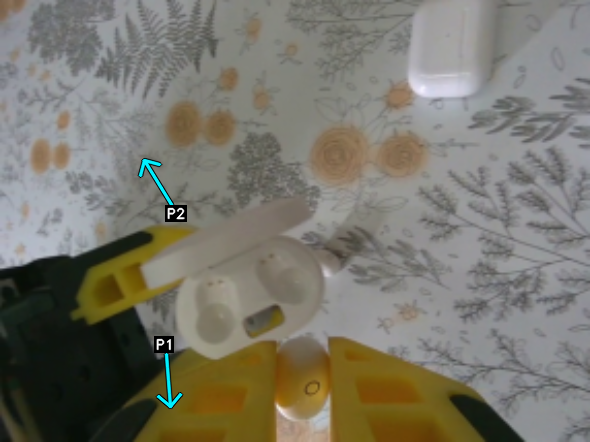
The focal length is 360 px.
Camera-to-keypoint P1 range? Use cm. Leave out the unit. 6.2
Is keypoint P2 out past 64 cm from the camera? No.
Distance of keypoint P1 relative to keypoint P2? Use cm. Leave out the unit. 30.6
